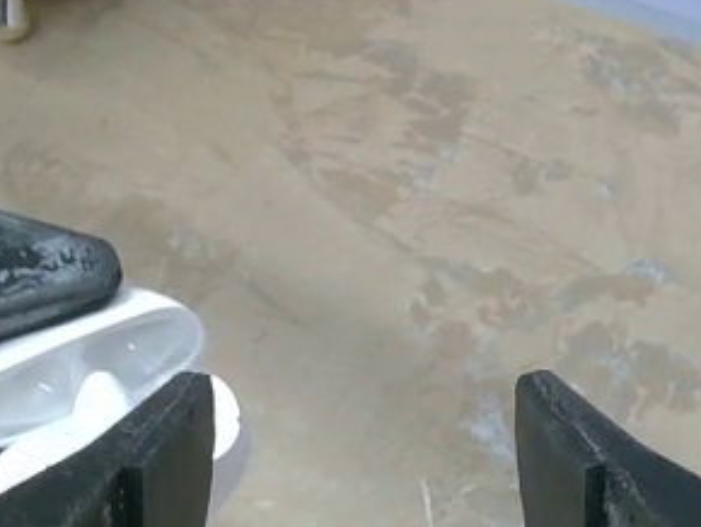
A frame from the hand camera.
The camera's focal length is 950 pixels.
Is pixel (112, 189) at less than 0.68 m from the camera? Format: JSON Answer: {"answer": true}
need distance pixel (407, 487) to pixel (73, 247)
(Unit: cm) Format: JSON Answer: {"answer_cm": 21.8}
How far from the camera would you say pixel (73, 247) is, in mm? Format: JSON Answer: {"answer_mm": 174}
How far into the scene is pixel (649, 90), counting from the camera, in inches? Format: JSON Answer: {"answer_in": 18.3}
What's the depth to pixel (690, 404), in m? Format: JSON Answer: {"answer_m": 0.368}
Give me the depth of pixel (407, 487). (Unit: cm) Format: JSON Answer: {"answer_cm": 36.0}
